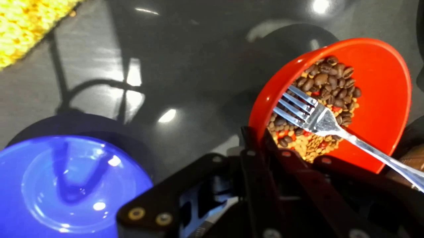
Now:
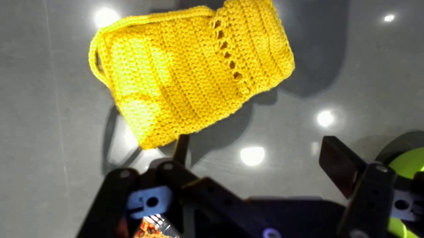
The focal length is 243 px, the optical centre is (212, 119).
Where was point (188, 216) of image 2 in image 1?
on the gripper
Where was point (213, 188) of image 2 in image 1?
on the gripper
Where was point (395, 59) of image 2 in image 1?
out of view
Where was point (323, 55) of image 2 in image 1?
out of view
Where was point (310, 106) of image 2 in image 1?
out of view
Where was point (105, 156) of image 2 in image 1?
out of view
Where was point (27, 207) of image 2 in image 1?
out of view
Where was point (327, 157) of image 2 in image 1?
on the gripper
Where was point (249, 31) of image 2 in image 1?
out of view
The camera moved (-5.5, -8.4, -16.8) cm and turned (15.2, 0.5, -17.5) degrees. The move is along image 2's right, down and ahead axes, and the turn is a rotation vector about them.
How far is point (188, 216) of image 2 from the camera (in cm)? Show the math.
In image 1: it moves with the camera, so can't triangulate
Depth ≈ 9.6 cm
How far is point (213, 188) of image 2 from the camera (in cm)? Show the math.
In image 1: it moves with the camera, so can't triangulate
Depth ≈ 9.2 cm
